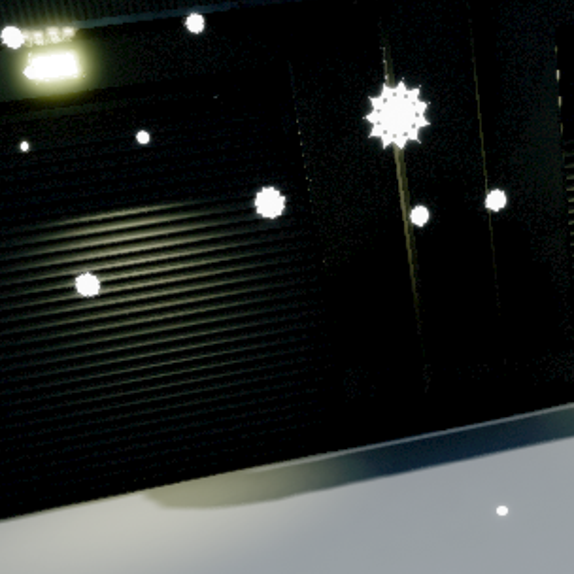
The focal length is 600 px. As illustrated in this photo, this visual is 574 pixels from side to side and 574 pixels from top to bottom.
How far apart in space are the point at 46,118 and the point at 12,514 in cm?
466

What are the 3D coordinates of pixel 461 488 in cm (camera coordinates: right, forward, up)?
(161, 522, -185)

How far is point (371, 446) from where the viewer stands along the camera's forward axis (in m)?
6.99

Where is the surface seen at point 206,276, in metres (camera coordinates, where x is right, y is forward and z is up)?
(-0.94, 7.45, 0.06)

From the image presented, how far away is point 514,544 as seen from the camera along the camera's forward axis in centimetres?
402

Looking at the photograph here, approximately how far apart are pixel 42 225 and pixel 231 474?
11.7 feet

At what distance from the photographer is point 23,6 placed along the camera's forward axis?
6.97 metres

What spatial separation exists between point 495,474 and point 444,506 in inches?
32.9

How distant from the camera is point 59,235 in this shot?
288 inches

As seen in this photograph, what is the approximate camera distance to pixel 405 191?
7.11 meters

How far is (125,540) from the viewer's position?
5.44 meters

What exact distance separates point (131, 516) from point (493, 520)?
3.70 metres

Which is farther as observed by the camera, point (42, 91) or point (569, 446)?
point (42, 91)

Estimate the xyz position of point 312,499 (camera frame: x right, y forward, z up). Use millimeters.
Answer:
(250, 5613, -2086)

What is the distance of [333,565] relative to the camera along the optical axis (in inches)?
166

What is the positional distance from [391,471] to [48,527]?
3.70m

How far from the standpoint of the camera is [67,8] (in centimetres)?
700

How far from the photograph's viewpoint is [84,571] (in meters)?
4.93

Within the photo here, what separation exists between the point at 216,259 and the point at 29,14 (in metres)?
3.01
